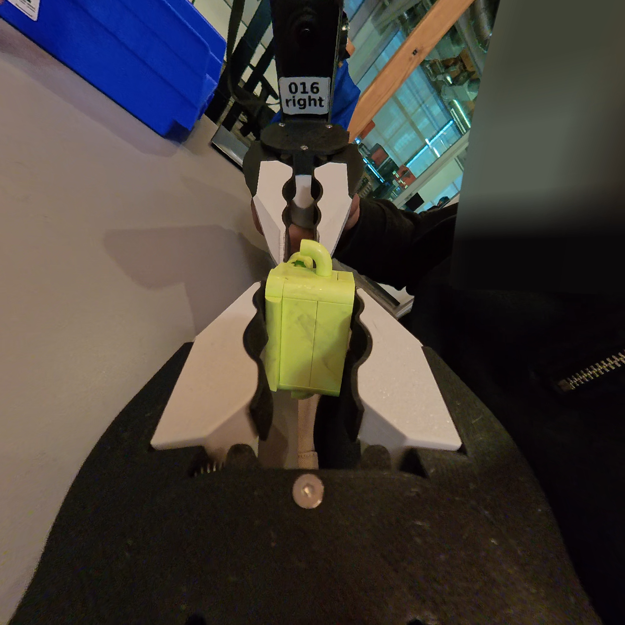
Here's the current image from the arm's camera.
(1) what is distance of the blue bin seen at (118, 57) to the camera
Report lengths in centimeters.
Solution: Around 24.4 cm
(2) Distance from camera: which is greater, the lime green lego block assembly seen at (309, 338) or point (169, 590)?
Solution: The lime green lego block assembly seen at (309, 338)
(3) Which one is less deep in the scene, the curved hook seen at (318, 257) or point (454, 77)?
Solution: The curved hook seen at (318, 257)
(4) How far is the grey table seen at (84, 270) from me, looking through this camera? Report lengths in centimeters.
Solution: Around 14.4 cm
